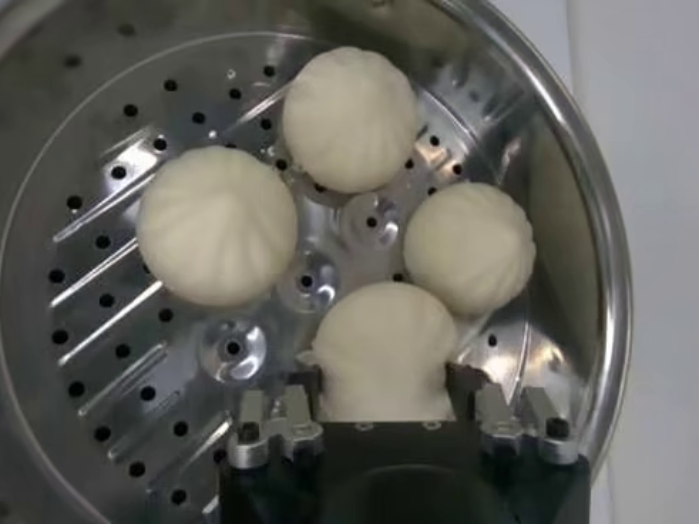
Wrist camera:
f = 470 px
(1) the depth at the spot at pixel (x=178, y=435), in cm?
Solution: Maybe 22 centimetres.
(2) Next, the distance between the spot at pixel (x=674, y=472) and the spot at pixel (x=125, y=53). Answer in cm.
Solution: Estimated: 52 centimetres.
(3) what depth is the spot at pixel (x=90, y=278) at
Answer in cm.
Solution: I'd estimate 23 centimetres.
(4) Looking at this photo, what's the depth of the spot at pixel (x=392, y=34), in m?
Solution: Close to 0.26 metres.
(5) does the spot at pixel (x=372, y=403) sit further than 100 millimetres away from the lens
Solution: yes
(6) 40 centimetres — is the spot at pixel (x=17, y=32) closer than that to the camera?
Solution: yes
